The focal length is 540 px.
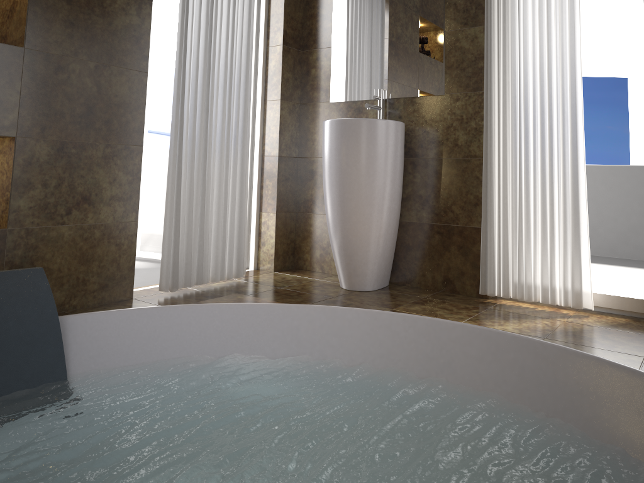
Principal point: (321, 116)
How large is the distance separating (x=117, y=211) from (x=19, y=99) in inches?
26.1

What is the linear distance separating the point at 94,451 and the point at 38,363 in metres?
0.41

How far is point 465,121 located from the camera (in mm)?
2935

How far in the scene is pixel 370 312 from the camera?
1.59 m

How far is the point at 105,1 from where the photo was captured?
97.7 inches

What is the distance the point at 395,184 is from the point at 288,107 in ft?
3.21

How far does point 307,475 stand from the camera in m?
0.94

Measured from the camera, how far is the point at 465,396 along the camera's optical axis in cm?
131

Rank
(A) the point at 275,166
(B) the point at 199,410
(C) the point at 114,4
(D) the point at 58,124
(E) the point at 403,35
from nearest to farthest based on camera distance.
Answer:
(B) the point at 199,410 → (D) the point at 58,124 → (C) the point at 114,4 → (E) the point at 403,35 → (A) the point at 275,166

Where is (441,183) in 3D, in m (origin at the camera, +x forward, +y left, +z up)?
(2.98, -0.65, -0.37)

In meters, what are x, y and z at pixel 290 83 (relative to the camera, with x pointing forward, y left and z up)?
(3.55, 0.20, 0.22)

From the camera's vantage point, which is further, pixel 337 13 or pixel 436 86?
pixel 337 13

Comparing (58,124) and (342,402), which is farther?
(58,124)

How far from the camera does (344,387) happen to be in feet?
4.34

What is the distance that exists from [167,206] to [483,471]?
6.53 ft

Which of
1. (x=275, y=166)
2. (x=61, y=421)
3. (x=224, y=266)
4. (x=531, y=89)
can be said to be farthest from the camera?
(x=275, y=166)

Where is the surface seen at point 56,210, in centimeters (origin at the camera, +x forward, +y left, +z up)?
(226, 110, -39)

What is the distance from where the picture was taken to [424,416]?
1185 millimetres

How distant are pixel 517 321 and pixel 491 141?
874mm

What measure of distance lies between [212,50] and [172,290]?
125cm

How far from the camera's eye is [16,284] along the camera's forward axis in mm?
1369

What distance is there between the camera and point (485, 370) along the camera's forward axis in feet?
4.48

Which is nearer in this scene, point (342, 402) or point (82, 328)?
point (342, 402)
